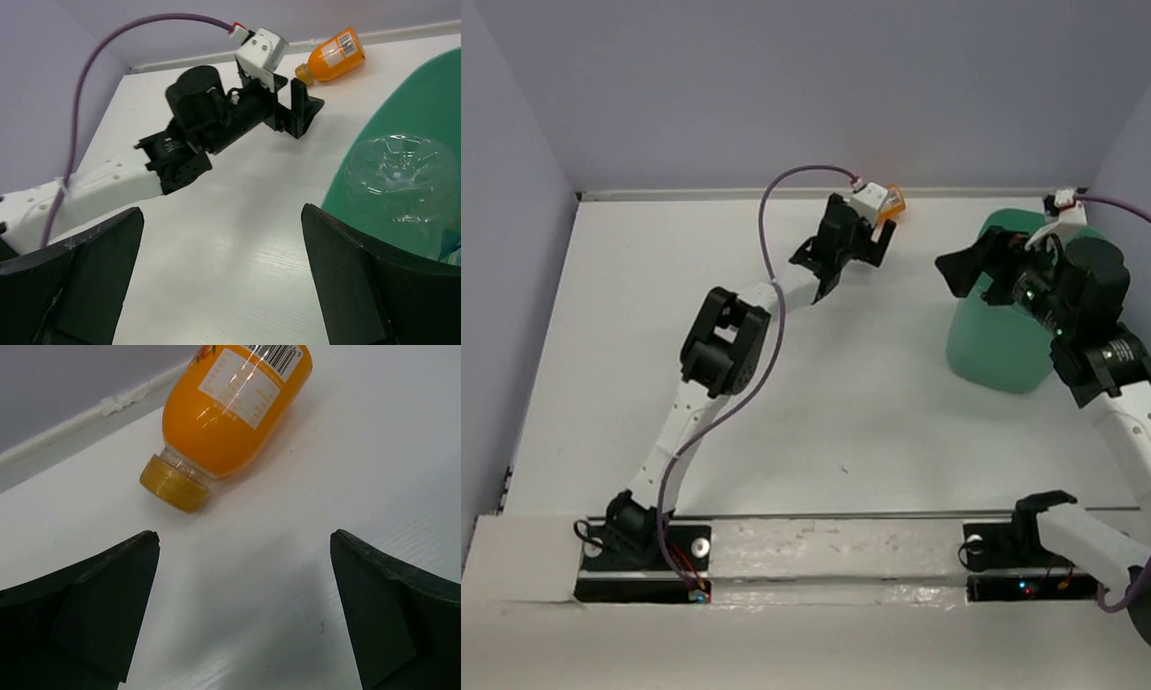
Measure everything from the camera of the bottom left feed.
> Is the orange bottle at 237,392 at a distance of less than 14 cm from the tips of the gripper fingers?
yes
